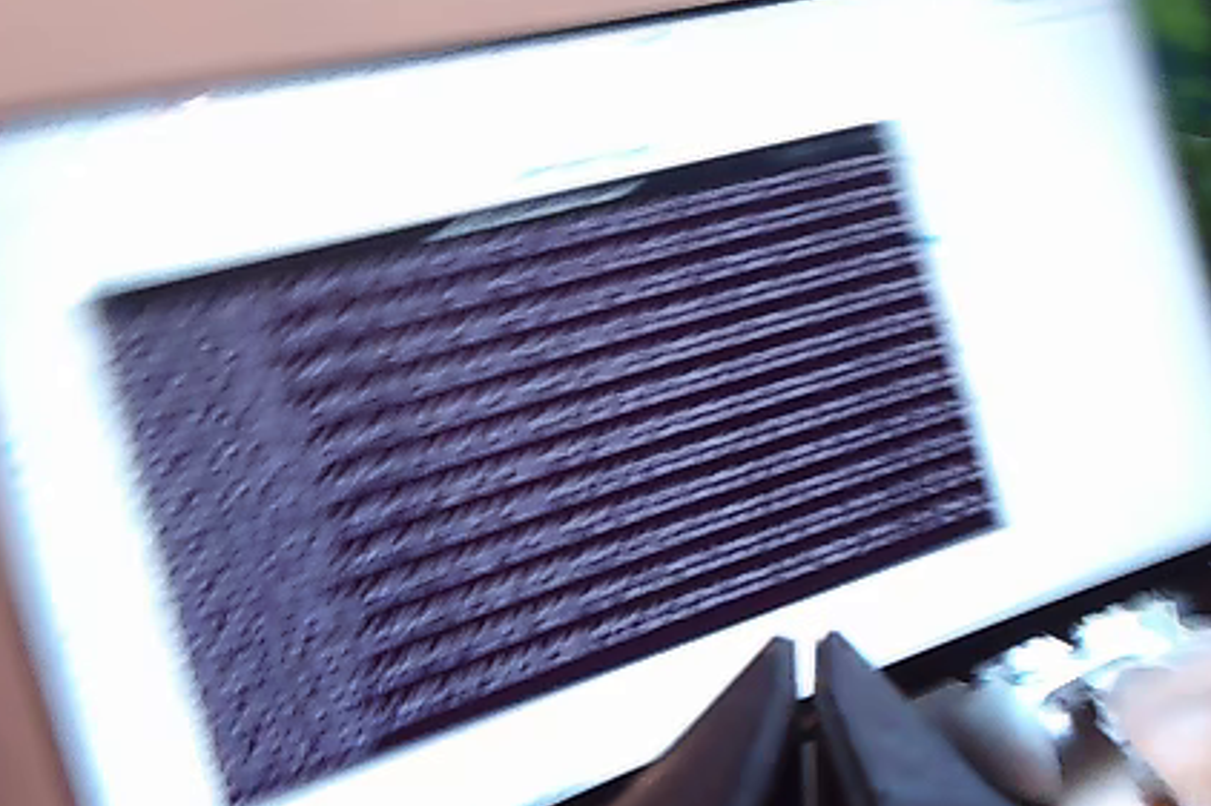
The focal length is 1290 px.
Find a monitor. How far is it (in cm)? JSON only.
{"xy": [431, 403], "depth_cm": 51.9}
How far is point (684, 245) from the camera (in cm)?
56.3
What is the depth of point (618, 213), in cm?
55.4
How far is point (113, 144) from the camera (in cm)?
48.4
